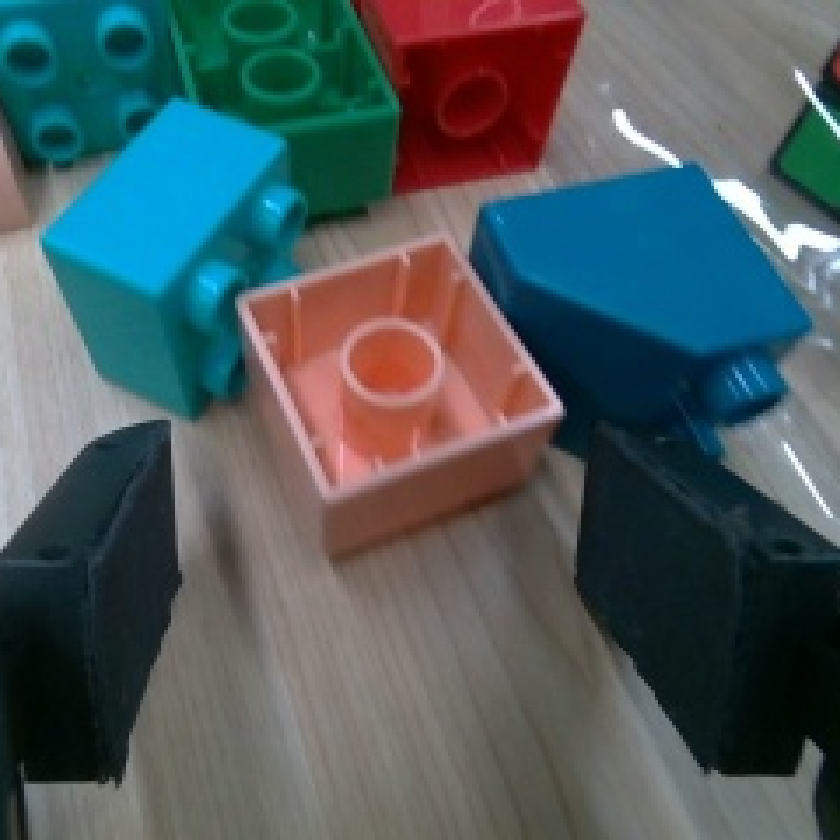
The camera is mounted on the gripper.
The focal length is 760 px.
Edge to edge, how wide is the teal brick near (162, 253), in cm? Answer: ~2.6cm
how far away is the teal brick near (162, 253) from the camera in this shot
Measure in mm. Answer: ~95mm
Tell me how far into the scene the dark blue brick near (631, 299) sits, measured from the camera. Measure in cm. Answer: ~9.2cm
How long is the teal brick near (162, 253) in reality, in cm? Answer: ~4.3cm
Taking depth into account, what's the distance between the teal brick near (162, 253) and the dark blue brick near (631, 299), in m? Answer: ~0.058m
